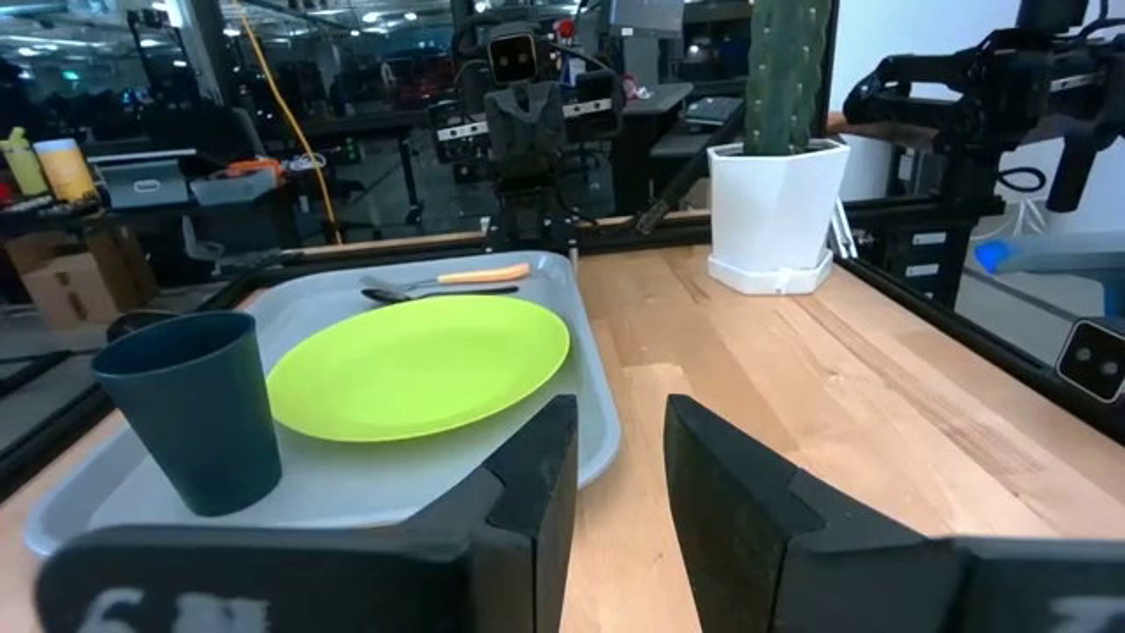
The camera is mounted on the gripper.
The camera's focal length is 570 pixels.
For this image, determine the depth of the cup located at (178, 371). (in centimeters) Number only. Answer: 29.1
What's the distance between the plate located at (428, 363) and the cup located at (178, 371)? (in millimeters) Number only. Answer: 216
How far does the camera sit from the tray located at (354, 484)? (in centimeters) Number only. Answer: 35.8
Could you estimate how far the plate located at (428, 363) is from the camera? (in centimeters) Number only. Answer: 49.2
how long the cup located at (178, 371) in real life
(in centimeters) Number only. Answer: 11.9
